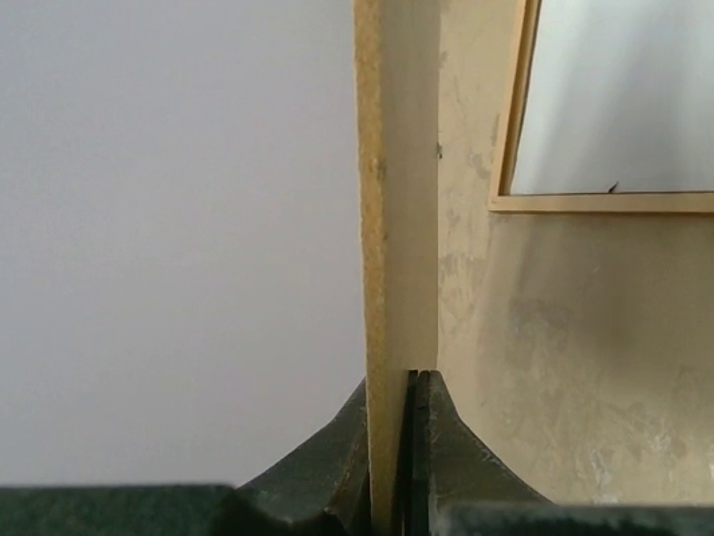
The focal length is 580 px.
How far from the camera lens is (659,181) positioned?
1.468 feet

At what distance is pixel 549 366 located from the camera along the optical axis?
1.719 ft

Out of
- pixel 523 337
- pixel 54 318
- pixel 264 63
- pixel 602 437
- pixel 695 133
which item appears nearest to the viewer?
pixel 695 133

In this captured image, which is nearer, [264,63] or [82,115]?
[82,115]

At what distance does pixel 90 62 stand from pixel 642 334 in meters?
0.594

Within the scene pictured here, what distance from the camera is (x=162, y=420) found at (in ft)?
2.153

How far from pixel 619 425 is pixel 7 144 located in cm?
61.6

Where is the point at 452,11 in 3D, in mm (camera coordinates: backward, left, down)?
(-729, -122, -324)

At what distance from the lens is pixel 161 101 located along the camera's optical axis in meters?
0.662

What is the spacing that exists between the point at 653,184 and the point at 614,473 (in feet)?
0.802

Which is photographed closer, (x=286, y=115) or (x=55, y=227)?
(x=55, y=227)

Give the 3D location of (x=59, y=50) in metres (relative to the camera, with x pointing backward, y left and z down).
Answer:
(-0.615, 0.288, -0.213)

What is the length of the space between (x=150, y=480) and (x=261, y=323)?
207mm

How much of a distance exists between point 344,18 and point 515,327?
0.470 meters

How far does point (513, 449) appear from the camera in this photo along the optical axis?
0.549 meters

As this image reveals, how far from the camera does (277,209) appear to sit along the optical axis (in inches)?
28.48

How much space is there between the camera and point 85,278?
0.623 metres

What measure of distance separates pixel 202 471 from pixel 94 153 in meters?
0.362

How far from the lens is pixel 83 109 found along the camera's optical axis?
0.625m

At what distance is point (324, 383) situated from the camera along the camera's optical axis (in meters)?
0.750

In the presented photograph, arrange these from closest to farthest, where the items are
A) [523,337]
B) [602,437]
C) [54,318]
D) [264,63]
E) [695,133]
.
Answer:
[695,133]
[602,437]
[523,337]
[54,318]
[264,63]

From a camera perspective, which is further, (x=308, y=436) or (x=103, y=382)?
(x=308, y=436)

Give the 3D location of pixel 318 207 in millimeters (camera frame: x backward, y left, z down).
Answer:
(-750, 46, -77)
